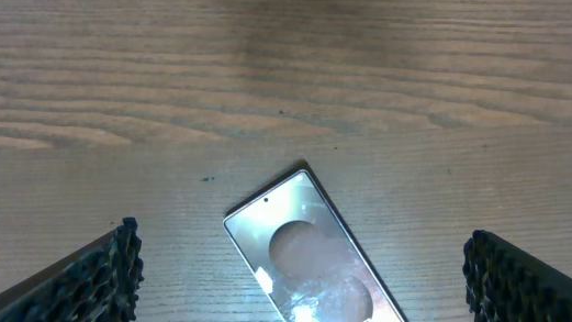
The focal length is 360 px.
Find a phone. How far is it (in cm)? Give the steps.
Position in the image: (316, 277)
Opposite edges: (267, 295), (355, 240)
Size in the image = sqrt((355 - 267)^2 + (295 - 240)^2) = 104 px
Real size: about 8.0 cm
Depth = focal length * real size / size in the image = 360 * 8.0 / 104 = 27.7 cm
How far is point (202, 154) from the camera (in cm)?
28.2
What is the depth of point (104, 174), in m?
0.28
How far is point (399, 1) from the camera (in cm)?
30.1
